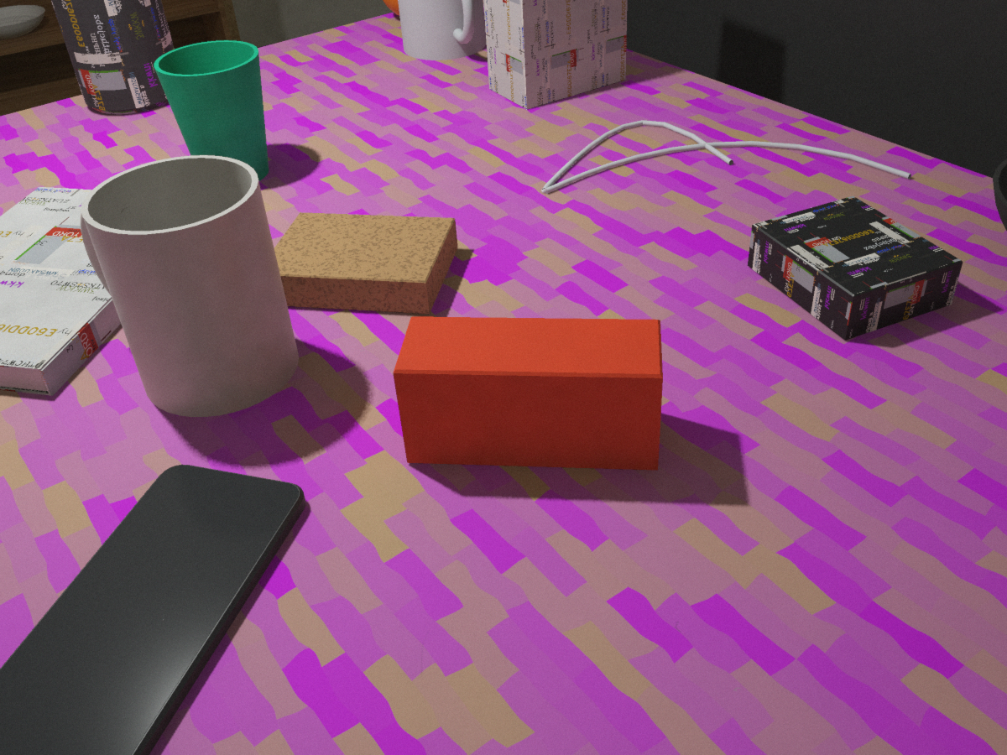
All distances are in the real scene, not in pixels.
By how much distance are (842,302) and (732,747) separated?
10.23 inches

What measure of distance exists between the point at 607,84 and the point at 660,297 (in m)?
0.33

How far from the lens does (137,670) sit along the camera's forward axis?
359 mm

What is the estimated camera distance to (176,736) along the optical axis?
0.35 m

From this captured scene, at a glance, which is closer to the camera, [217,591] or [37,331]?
[217,591]

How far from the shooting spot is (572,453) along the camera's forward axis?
0.44 meters

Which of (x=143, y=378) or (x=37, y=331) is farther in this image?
(x=37, y=331)

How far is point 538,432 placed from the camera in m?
0.43

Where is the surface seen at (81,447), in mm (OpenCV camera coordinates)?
(-209, 35, 478)

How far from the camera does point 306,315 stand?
56.1 cm

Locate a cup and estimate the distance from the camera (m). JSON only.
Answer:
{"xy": [217, 100], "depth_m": 0.654}

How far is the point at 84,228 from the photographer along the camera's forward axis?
1.656 feet

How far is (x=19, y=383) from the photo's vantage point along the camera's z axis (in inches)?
20.33

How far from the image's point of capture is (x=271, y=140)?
2.520ft

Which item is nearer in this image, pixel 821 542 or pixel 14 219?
pixel 821 542

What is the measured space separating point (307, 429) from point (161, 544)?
0.314ft

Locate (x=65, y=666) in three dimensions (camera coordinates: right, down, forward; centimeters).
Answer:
(-16.5, 10.9, 36.3)

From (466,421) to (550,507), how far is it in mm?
54

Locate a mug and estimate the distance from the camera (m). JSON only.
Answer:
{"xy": [193, 282], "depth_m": 0.445}
